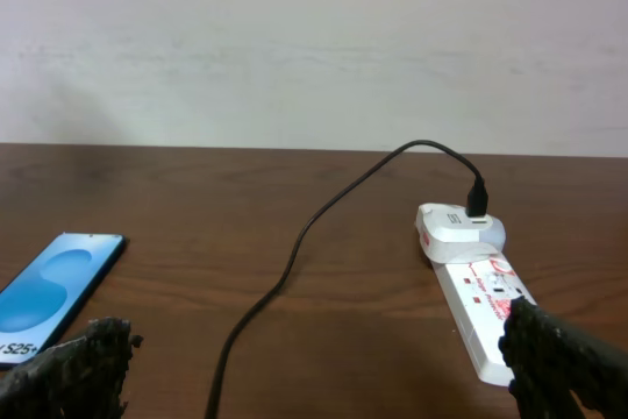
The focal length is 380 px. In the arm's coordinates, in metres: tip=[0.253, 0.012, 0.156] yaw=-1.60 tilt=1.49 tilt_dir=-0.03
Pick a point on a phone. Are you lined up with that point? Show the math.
Phone: at (21, 324)
Where the gripper would land if lowered vertically: below the image
Error right in the image ≈ -0.220 m
Error up in the image ≈ 0.144 m
Image right, in the arm's axes = (cos(yaw), sin(yaw)) = (cos(-1.60), sin(-1.60)) = (-0.029, -1.000)
Image up, in the arm's axes = (-sin(yaw), cos(yaw)) = (1.000, -0.029)
Move = error right · image right + error up · image up = -0.220 · (-0.029, -1.000) + 0.144 · (1.000, -0.029) = (0.150, 0.216) m
New position = tip + move = (0.253, 0.012) + (0.150, 0.216) = (0.403, 0.228) m
Distance to move = √(0.150² + 0.216²) = 0.263 m
Lined up (within 0.02 m)? 0.263 ≥ 0.02, so no
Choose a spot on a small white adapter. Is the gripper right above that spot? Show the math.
Small white adapter: at (463, 240)
Where the gripper would land if lowered vertically: below the image
Error right in the image ≈ 0.140 m
Error up in the image ≈ 0.210 m
Image right, in the arm's axes = (cos(yaw), sin(yaw)) = (cos(-1.60), sin(-1.60)) = (-0.029, -1.000)
Image up, in the arm's axes = (-sin(yaw), cos(yaw)) = (1.000, -0.029)
Move = error right · image right + error up · image up = 0.140 · (-0.029, -1.000) + 0.210 · (1.000, -0.029) = (0.206, -0.146) m
New position = tip + move = (0.253, 0.012) + (0.206, -0.146) = (0.459, -0.134) m
Distance to move = √(0.206² + (-0.146)²) = 0.252 m
Lined up (within 0.02 m)? 0.252 ≥ 0.02, so no
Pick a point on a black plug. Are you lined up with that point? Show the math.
Black plug: at (476, 210)
Where the gripper would land if lowered vertically: below the image
Error right in the image ≈ 0.156 m
Error up in the image ≈ 0.233 m
Image right, in the arm's axes = (cos(yaw), sin(yaw)) = (cos(-1.60), sin(-1.60)) = (-0.029, -1.000)
Image up, in the arm's axes = (-sin(yaw), cos(yaw)) = (1.000, -0.029)
Move = error right · image right + error up · image up = 0.156 · (-0.029, -1.000) + 0.233 · (1.000, -0.029) = (0.228, -0.163) m
New position = tip + move = (0.253, 0.012) + (0.228, -0.163) = (0.481, -0.151) m
Distance to move = √(0.228² + (-0.163)²) = 0.280 m
Lined up (within 0.02 m)? 0.280 ≥ 0.02, so no
